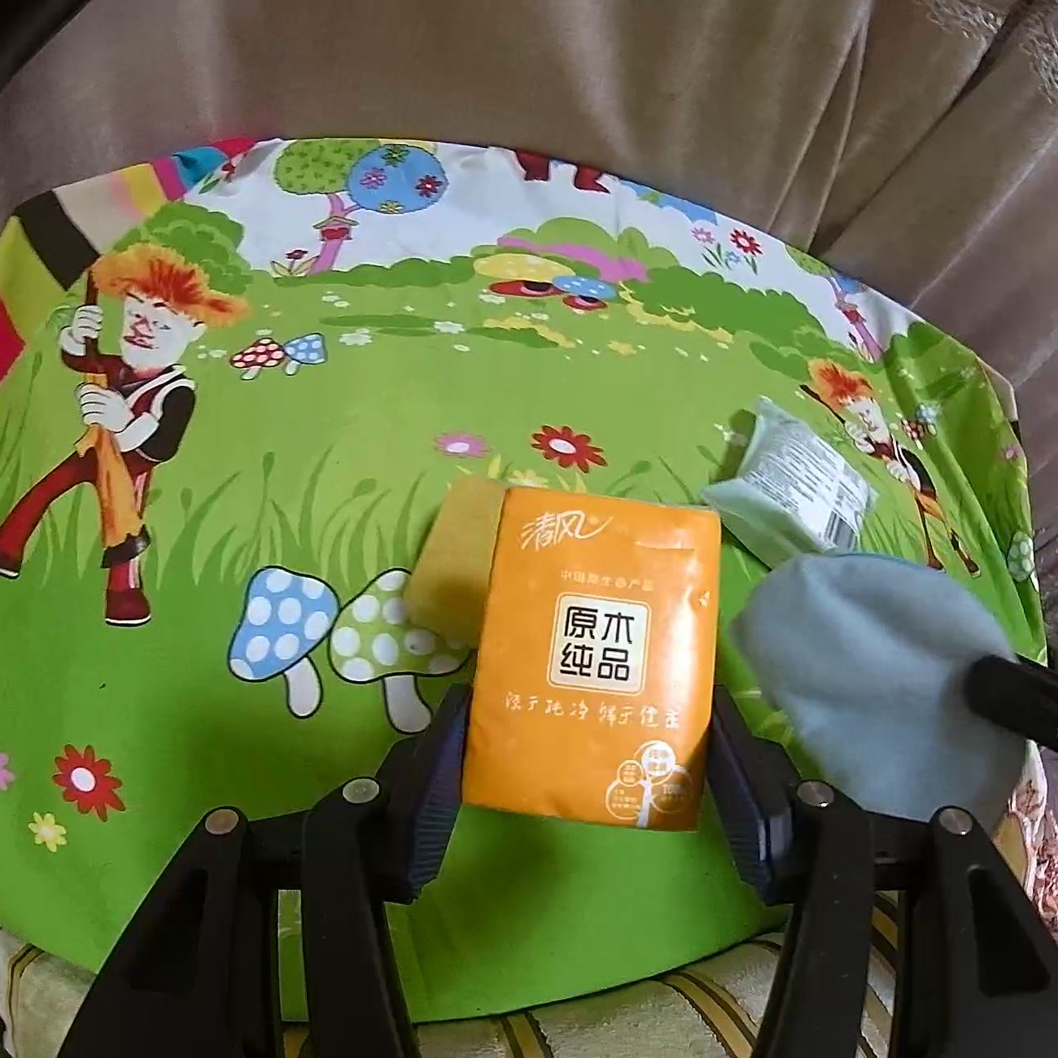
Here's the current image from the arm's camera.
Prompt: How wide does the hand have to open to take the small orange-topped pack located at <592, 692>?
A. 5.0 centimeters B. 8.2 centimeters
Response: A.

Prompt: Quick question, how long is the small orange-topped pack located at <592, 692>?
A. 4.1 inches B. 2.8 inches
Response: B.

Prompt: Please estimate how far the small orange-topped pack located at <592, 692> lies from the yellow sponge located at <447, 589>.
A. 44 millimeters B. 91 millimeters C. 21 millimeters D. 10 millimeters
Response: B.

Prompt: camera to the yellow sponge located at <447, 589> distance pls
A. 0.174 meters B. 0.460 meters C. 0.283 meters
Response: A.

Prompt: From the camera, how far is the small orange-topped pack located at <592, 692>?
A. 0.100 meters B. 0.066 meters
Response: A.

